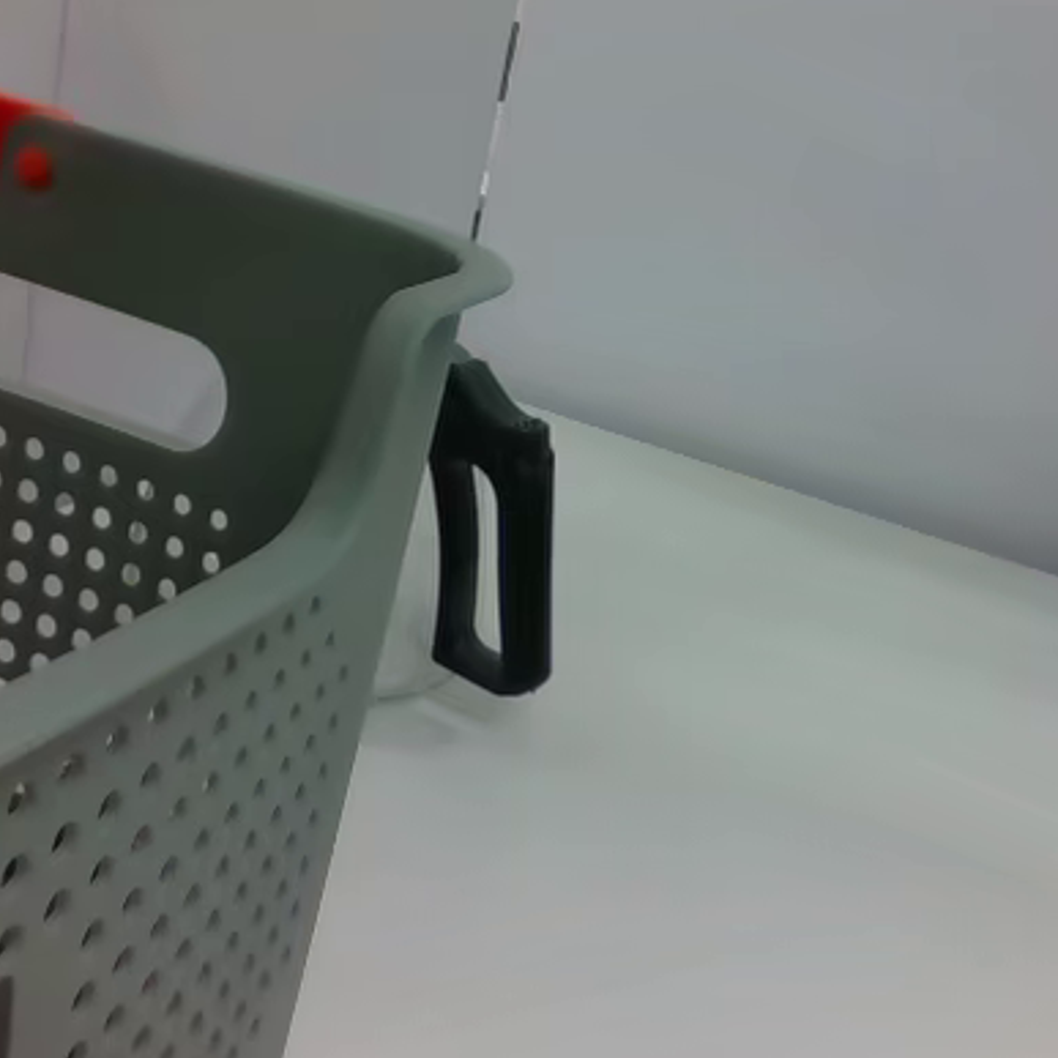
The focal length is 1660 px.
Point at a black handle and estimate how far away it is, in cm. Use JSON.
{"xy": [485, 433], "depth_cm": 51.9}
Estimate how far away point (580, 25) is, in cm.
90.4
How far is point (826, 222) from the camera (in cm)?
88.9
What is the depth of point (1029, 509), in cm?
89.4
